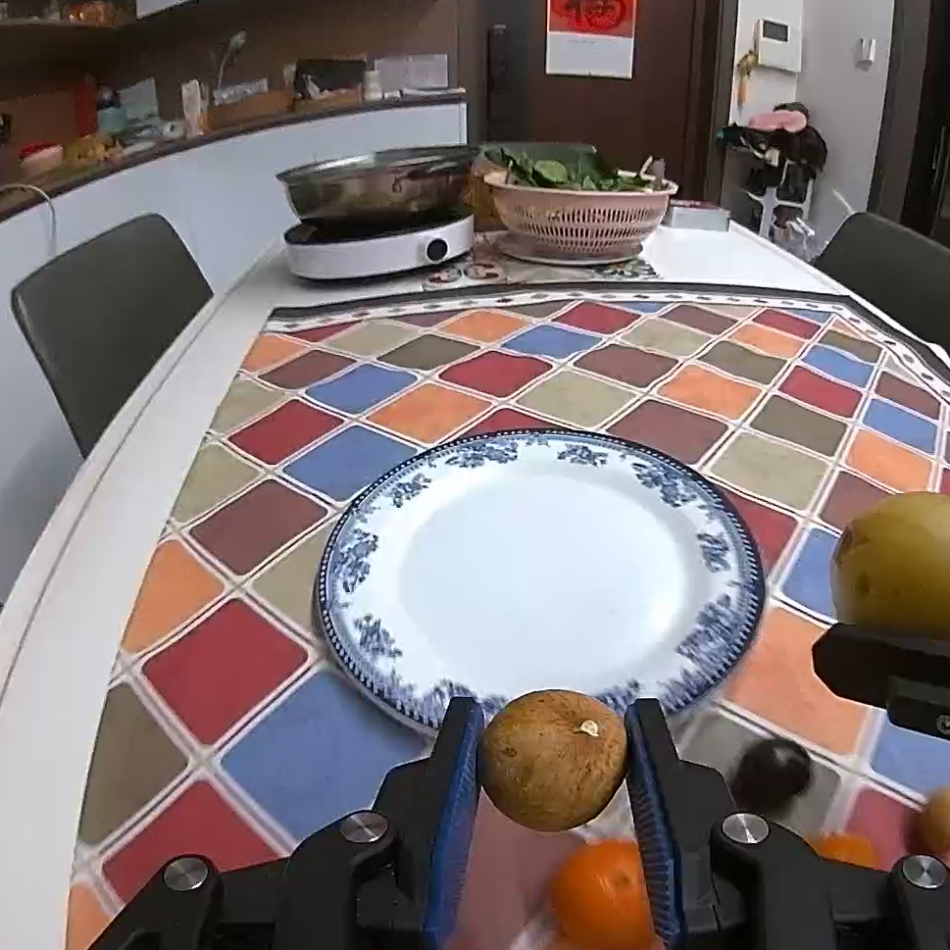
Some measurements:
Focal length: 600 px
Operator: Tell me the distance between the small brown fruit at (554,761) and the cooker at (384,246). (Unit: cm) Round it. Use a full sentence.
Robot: Measured in 3D, the distance from the small brown fruit at (554,761) to the cooker at (384,246) is 66 centimeters.
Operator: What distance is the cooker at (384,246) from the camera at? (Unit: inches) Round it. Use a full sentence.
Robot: The range from the camera to the cooker at (384,246) is 24 inches.
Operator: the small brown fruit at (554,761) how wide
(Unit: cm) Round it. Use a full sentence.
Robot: The estimated width of the small brown fruit at (554,761) is 3 centimeters.
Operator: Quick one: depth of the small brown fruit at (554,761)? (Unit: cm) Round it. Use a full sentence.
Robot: The range from the camera to the small brown fruit at (554,761) is 10 centimeters.
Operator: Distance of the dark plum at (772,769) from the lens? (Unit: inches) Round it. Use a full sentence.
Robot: The depth of the dark plum at (772,769) is 8 inches.
